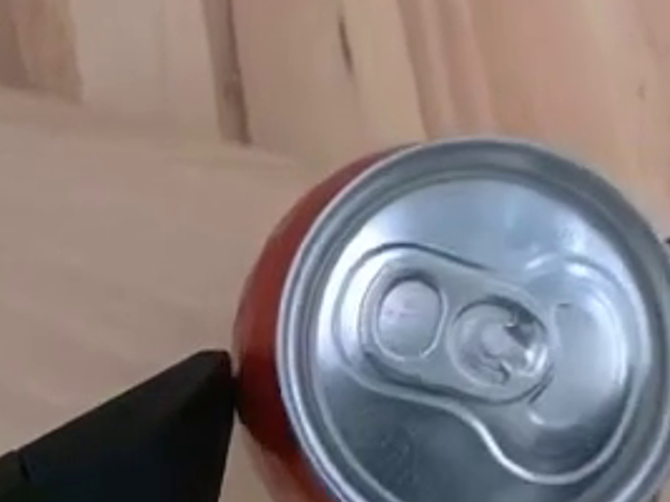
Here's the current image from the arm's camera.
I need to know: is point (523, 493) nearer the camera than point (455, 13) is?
Yes
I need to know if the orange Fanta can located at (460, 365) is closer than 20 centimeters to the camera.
Yes
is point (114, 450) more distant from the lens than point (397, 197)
No
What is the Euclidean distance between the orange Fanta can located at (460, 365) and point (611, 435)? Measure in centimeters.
approx 2.1 centimeters
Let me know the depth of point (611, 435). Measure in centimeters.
10.2 centimeters, roughly.
